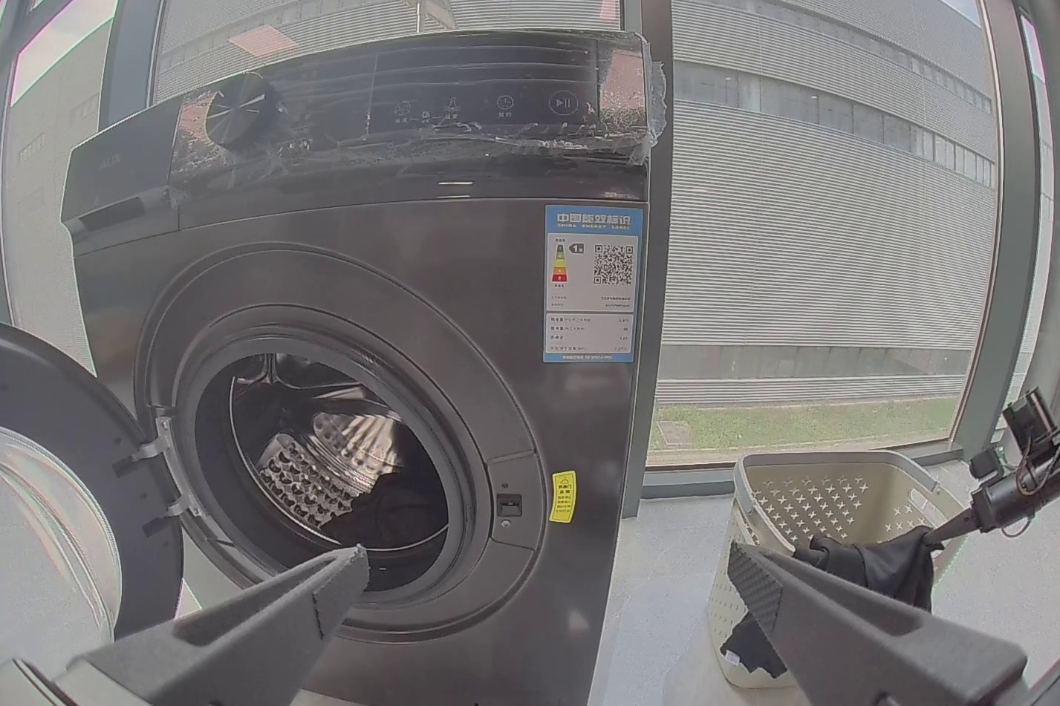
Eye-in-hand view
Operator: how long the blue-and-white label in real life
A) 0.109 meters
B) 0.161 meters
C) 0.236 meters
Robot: A)
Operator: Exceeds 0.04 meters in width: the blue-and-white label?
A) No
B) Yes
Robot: B)
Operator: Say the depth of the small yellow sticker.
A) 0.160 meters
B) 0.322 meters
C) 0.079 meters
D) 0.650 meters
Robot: B)
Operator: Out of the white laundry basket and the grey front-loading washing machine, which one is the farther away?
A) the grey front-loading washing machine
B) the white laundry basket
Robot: B)
